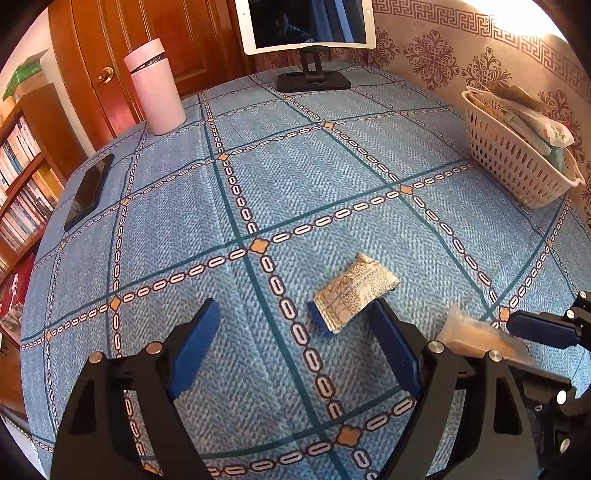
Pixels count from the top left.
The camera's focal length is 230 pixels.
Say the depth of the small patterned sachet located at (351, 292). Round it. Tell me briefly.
The z-distance from the camera to the small patterned sachet located at (351, 292) is 4 in.
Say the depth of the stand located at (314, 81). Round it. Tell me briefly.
The z-distance from the camera to the stand located at (314, 81) is 13 in.
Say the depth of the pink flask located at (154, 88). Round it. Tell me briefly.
The z-distance from the camera to the pink flask located at (154, 88) is 9 in.
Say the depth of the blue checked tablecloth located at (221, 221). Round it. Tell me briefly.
The z-distance from the camera to the blue checked tablecloth located at (221, 221) is 7 in.
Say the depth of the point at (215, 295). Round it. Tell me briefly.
The z-distance from the camera to the point at (215, 295) is 5 in.
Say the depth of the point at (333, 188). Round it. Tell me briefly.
The z-distance from the camera to the point at (333, 188) is 7 in.
